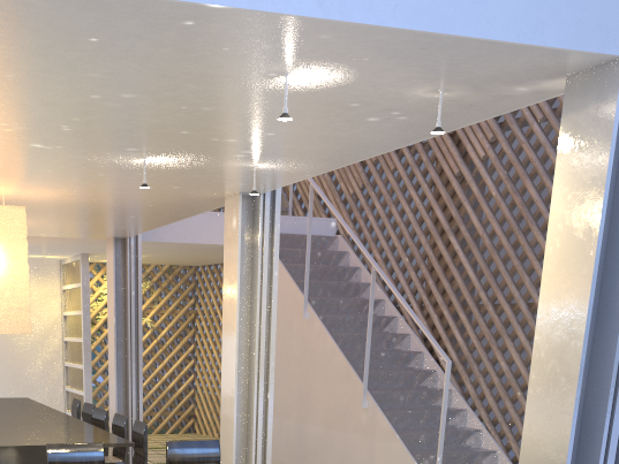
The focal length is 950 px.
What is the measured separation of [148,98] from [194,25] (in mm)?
515

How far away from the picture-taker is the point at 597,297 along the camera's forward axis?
2057mm

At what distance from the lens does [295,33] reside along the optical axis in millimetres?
1838

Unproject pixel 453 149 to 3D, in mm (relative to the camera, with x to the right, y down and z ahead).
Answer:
(679, -342, 5265)

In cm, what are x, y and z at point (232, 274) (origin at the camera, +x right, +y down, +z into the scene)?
(-27, 14, 371)

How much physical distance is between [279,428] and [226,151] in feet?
9.03

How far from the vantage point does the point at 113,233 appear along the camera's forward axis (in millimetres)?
5162

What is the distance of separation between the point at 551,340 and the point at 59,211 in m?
2.69

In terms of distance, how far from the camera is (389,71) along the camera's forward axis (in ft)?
6.84

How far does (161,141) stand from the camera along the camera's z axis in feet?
9.00

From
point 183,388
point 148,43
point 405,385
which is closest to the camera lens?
point 148,43

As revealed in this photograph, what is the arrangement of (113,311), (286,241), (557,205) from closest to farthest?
(557,205), (113,311), (286,241)

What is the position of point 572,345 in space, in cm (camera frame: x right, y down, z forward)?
(51, 21, 198)

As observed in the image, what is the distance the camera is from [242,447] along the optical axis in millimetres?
3693

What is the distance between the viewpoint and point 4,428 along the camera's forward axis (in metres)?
3.91

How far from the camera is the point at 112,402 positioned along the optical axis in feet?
17.5

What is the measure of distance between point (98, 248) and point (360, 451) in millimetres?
2254

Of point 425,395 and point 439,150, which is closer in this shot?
point 425,395

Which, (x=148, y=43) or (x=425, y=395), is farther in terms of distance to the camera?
(x=425, y=395)

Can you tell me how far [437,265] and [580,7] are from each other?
334 cm

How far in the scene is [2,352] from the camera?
691cm

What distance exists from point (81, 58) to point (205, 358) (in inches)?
224

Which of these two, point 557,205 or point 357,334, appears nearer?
point 557,205
